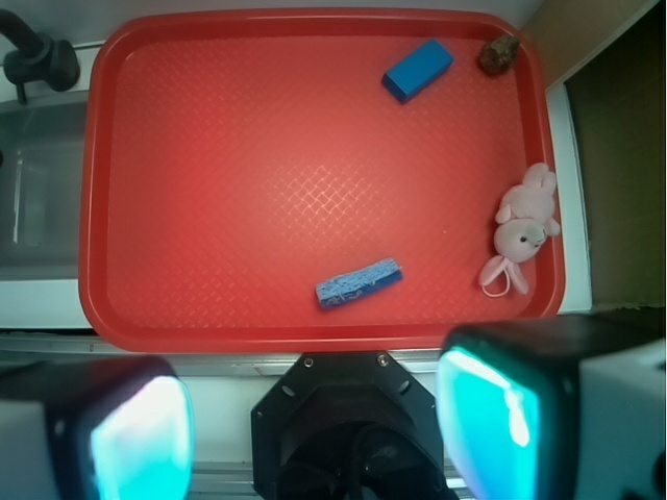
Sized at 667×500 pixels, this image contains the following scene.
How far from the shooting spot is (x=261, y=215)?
11.87 inches

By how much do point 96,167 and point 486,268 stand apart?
13.74 inches

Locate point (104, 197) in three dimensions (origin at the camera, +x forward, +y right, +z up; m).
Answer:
(0.296, -0.188, 0.051)

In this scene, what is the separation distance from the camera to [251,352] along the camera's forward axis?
0.927 feet

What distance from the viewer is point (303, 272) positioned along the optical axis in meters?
0.298

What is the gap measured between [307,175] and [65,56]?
0.832ft

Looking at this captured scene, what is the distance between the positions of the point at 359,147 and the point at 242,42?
150mm

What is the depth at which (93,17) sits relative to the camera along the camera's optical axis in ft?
0.962

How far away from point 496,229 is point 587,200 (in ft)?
0.372

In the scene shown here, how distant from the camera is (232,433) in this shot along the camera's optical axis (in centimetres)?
28.7

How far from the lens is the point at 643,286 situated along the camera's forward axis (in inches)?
9.97

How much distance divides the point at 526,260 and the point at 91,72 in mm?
442

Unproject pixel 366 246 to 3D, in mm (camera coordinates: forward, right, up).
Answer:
(301, 43, 7)

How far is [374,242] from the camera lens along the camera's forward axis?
301 mm

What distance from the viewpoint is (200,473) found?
0.282 metres

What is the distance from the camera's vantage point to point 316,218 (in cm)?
30.2

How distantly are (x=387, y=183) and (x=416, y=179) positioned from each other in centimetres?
2.7

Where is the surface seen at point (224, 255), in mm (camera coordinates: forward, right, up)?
(298, -80, -1)
